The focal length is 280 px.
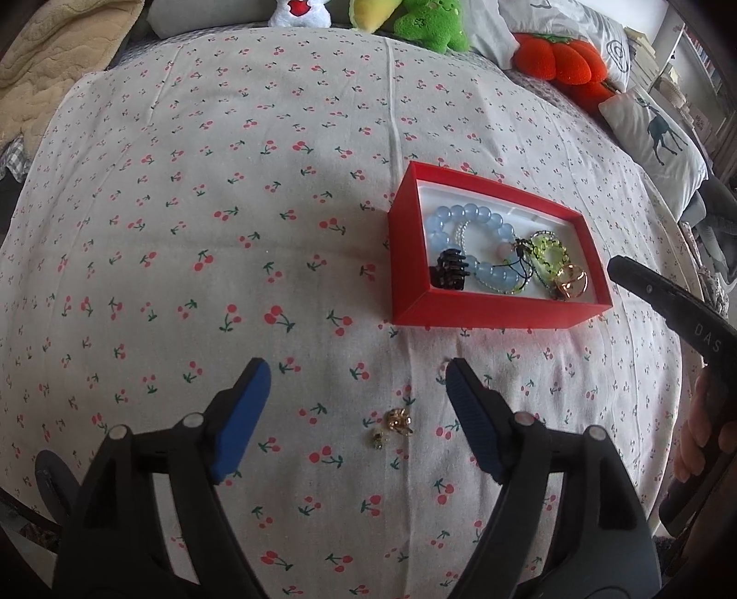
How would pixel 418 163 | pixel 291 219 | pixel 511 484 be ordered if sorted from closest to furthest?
pixel 511 484, pixel 418 163, pixel 291 219

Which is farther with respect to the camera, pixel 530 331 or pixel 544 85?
pixel 544 85

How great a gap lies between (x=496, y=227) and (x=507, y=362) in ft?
0.32

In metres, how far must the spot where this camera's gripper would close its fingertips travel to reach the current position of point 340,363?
0.03

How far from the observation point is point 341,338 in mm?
162

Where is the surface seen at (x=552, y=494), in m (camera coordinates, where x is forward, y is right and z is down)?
(0.131, 0.148, 0.154)

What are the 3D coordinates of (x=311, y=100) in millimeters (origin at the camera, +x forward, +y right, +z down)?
(252, -48, -203)

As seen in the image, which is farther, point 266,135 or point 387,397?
point 266,135

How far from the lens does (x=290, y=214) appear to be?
19.0 centimetres

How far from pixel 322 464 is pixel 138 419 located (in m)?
0.11

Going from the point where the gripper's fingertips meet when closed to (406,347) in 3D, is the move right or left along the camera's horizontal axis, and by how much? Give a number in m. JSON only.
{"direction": "right", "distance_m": 0.031}

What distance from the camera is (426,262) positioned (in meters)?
0.14

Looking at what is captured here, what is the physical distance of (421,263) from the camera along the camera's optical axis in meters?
0.14

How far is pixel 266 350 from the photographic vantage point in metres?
0.15

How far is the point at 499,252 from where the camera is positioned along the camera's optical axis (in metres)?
0.17

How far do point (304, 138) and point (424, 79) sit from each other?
0.20 meters

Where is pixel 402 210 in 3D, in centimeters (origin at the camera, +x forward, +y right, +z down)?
(17.6, 3.0, -5.1)

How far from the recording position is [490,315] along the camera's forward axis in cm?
16.1

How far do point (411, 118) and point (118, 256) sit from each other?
310 millimetres

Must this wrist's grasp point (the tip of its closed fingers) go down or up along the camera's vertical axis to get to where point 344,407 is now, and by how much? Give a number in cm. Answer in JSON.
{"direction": "down", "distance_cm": 3.0}

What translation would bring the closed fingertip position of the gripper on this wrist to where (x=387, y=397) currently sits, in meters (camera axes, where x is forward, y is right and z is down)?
(0.024, 0.018, 0.027)

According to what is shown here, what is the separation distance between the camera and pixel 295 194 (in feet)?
0.66

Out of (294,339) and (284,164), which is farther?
(284,164)

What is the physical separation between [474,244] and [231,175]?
0.19 meters

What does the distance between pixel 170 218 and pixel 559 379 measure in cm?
32.9

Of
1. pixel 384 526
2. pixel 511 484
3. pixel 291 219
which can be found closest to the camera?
pixel 511 484

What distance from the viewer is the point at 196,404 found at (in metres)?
0.13
